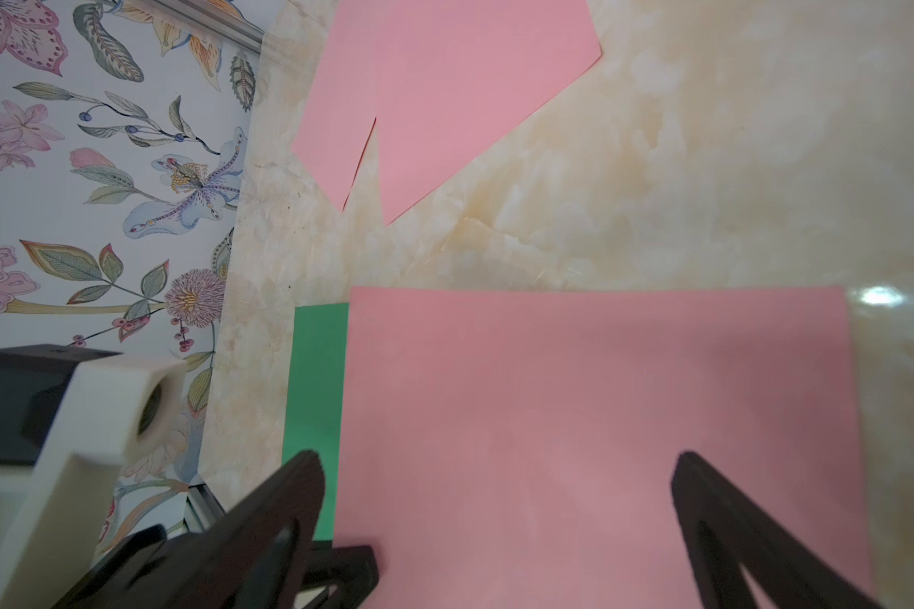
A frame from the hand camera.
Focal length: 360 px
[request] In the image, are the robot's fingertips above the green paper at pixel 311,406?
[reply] no
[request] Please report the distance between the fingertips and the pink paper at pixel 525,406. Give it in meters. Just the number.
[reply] 0.075
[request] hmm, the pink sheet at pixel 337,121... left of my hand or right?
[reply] left
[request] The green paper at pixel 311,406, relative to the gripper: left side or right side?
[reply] left
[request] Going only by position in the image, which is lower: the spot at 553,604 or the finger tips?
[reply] the spot at 553,604
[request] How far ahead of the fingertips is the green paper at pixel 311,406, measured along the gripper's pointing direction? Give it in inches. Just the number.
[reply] 6.6
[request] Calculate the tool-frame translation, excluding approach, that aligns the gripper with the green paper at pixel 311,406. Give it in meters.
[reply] 0.162 to the left; 0.151 down
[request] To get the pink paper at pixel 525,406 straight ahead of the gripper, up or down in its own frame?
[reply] down
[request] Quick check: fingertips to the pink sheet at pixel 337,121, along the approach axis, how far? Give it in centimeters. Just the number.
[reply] 33.5
